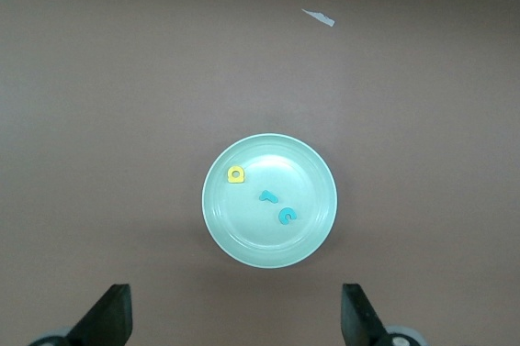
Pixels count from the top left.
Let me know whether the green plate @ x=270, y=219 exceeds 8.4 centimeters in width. Yep
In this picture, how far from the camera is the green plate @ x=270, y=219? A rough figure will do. 21 inches
